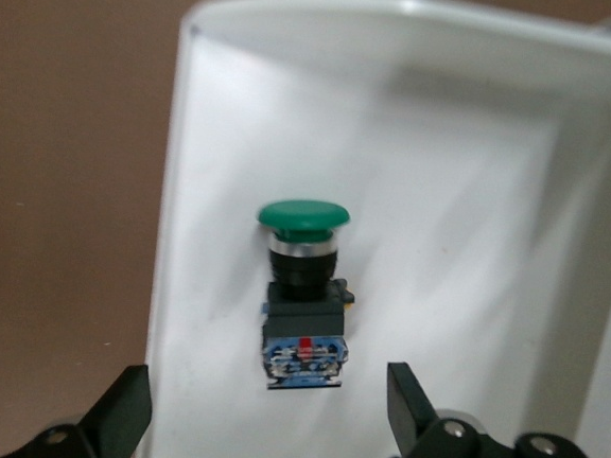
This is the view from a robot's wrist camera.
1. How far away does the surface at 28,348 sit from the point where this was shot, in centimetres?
27.7 cm
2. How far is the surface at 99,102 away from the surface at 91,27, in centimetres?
4.5 cm
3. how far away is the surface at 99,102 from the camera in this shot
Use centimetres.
25.4 cm
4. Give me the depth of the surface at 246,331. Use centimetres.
27.4 cm
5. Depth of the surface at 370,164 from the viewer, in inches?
10.2 in
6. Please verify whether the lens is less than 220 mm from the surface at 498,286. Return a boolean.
false
